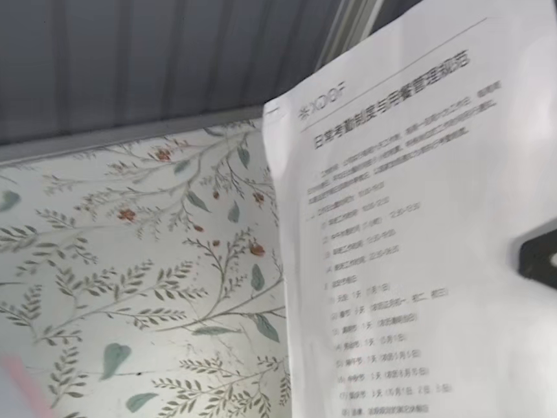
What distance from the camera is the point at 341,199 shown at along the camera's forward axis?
11.15 inches

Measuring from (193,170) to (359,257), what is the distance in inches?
12.25

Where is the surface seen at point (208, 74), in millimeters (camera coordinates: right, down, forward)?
(-77, -150, 595)

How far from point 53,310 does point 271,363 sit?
0.589 ft

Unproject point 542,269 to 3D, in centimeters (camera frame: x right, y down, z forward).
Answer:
(12.5, 2.6, 18.5)

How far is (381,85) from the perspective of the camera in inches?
10.85

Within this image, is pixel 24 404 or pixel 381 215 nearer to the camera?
pixel 381 215

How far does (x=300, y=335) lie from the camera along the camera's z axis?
0.289m

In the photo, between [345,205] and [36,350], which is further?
[36,350]

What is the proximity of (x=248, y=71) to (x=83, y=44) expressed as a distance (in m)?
0.209

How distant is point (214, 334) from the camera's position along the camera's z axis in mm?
406

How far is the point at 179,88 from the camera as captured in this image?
0.583 metres

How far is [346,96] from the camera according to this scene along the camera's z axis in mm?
294

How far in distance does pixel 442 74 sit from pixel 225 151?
1.177 ft

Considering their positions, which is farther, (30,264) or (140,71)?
(140,71)

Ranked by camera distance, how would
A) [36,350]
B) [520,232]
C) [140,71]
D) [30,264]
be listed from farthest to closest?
[140,71]
[30,264]
[36,350]
[520,232]

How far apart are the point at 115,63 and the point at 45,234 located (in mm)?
186

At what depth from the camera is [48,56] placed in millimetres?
472

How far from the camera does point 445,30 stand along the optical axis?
0.816ft

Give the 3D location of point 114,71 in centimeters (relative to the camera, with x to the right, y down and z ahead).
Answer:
(-16.1, -12.7, 52.1)

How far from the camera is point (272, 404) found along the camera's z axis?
375mm

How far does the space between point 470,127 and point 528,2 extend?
2.47 inches

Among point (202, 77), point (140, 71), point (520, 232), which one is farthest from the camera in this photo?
point (202, 77)
